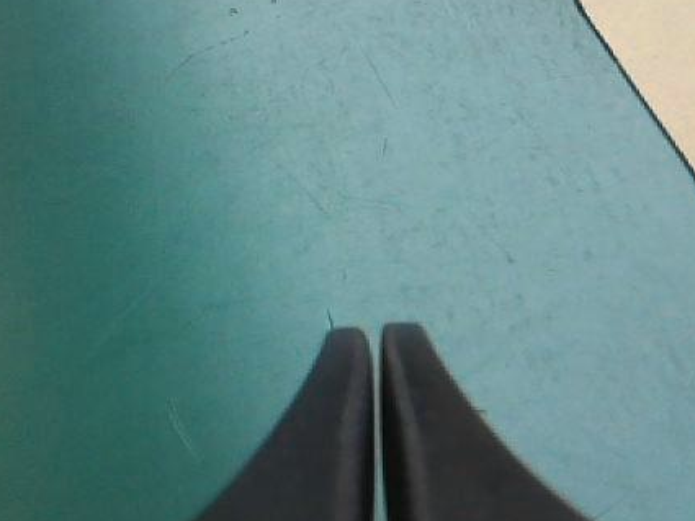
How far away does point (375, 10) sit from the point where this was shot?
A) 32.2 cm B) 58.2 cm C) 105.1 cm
A
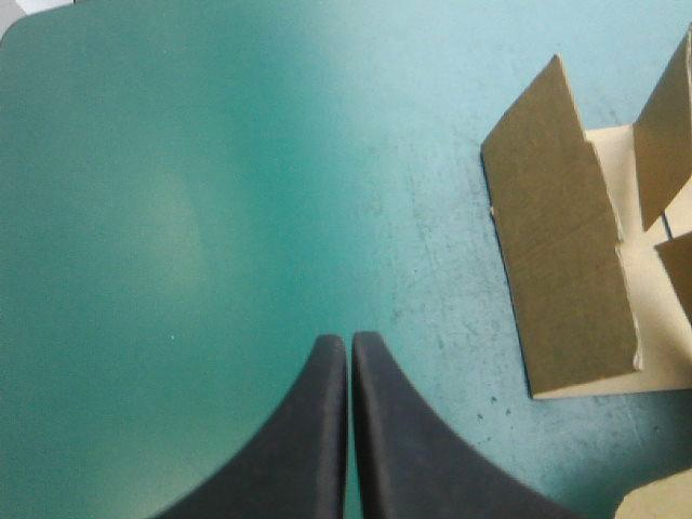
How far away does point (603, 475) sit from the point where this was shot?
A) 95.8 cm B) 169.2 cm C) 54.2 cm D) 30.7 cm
D
